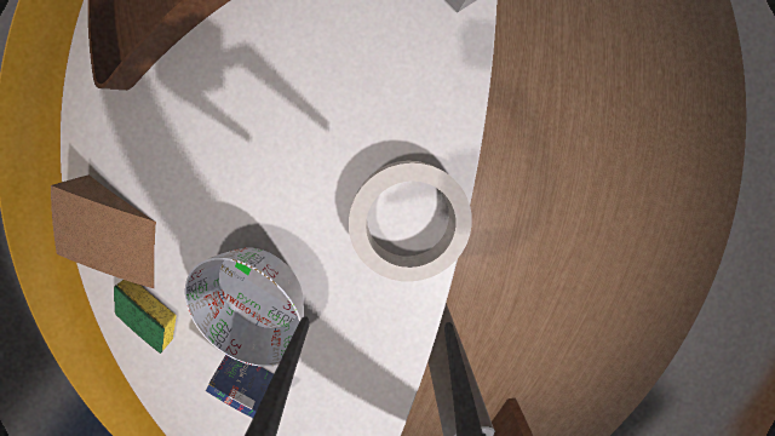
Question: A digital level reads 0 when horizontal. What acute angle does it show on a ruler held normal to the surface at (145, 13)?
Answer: 90°

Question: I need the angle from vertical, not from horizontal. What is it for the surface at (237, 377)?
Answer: 0°

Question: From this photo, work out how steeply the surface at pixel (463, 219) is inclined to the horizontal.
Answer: 0°

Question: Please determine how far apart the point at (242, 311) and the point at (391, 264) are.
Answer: 18.8 centimetres

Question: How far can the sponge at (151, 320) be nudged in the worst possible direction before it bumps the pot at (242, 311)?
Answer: 9.4 centimetres

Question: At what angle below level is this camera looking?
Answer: 73°

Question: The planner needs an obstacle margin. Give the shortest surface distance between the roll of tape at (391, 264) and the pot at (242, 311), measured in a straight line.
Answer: 6.7 centimetres

